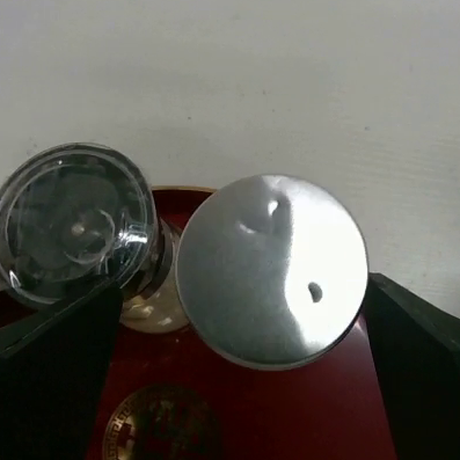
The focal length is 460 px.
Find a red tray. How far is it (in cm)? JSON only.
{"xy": [347, 444], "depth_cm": 25.3}
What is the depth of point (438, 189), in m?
0.295
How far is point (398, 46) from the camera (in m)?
0.327
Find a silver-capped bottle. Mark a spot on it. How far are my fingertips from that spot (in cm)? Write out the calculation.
Where the fingertips would meet: at (240, 287), depth ≈ 14.9 cm
Silver-capped bottle: at (271, 271), depth ≈ 13.3 cm
Ahead = object depth - fingertip depth = 13.3 - 14.9 = -1.6 cm
Right of the fingertips ≈ 1.0 cm
Down from the fingertips ≈ -0.6 cm
Distance = √(ahead² + right² + down²) = √((-1.6)² + 1.0² + (-0.6)²) = 2.0 cm
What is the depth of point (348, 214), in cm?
13.7
